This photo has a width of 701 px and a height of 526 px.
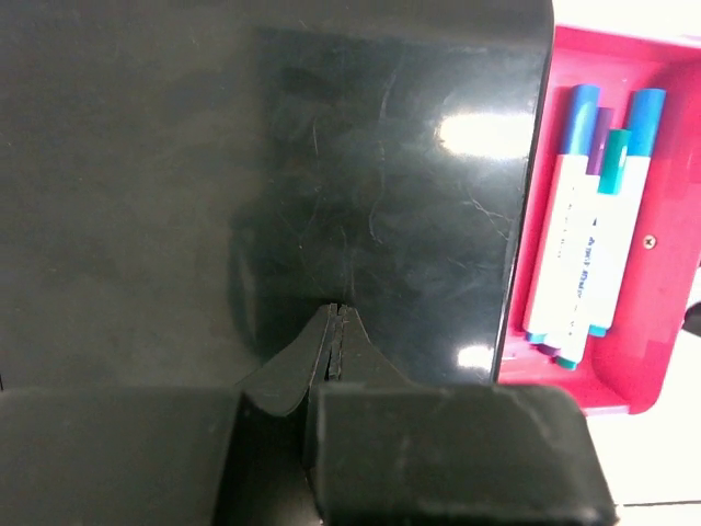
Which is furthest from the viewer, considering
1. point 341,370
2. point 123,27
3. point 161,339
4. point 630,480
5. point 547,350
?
point 630,480

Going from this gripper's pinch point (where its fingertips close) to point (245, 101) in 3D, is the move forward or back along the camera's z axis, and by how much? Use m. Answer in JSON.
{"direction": "back", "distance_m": 0.019}

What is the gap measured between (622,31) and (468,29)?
7.7 cm

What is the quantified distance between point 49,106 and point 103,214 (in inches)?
1.33

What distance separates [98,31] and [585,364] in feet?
0.886

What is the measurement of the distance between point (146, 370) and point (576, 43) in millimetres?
208

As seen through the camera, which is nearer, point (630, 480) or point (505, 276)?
point (505, 276)

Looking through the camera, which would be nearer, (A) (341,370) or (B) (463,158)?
(A) (341,370)

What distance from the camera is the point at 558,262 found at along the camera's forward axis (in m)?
0.220

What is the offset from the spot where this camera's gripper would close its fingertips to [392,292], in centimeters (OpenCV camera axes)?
(2.0, -0.9, 0.0)

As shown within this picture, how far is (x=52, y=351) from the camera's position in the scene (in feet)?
0.481

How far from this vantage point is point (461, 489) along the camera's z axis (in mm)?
29

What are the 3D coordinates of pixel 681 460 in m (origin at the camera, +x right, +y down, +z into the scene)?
(0.314, 0.190, 0.409)

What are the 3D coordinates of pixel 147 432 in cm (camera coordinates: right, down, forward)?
(-1.5, 1.2, 3.1)

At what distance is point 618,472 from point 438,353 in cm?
37.4

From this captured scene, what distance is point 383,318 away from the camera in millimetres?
152

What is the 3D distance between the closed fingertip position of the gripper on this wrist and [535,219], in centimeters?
12.2

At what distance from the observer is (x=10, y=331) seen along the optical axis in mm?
143

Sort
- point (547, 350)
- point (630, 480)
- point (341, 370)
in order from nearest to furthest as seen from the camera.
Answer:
point (341, 370) → point (547, 350) → point (630, 480)

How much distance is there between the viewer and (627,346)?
237 mm

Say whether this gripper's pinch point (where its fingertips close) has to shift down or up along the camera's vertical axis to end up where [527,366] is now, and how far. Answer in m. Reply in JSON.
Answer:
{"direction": "down", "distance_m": 0.038}

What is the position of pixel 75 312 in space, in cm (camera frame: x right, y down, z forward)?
(-9.4, 1.7, 14.3)

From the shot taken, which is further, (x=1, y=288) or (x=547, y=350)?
(x=547, y=350)

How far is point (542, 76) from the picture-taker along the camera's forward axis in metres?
0.135

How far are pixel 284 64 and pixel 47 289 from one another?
106 millimetres

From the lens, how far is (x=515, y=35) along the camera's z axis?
131 millimetres

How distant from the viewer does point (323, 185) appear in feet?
0.454
